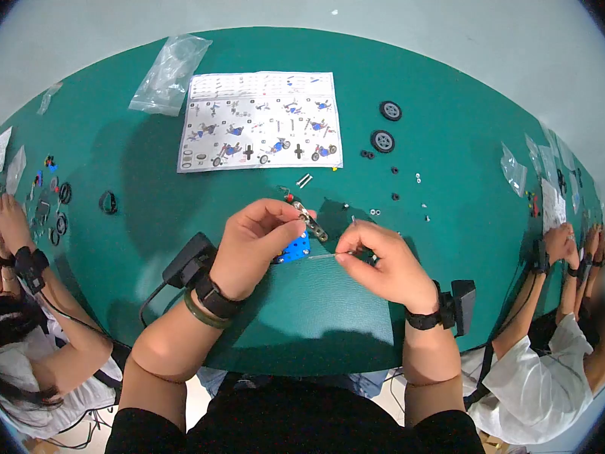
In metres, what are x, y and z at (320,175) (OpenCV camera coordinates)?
(0.025, -0.070, 0.311)

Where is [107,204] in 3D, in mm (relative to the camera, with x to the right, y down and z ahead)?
(-306, -33, 270)

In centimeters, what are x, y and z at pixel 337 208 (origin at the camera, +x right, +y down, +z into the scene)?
(4.7, -2.4, 31.0)

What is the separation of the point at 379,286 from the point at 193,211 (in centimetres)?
24.3

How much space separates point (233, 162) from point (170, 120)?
0.135 meters

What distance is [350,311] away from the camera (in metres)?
0.305

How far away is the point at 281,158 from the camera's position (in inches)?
11.85

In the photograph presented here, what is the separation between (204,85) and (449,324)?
477 millimetres

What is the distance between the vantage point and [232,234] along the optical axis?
0.227 meters

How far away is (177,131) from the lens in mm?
288

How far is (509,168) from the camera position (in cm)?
33.7

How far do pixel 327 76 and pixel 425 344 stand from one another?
41.6 cm

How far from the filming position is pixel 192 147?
11.34 inches

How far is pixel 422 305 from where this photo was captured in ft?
0.763

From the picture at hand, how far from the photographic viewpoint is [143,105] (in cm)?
28.0

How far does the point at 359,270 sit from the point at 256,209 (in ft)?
0.422

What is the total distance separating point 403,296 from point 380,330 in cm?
10.6

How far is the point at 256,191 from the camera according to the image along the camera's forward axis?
296mm
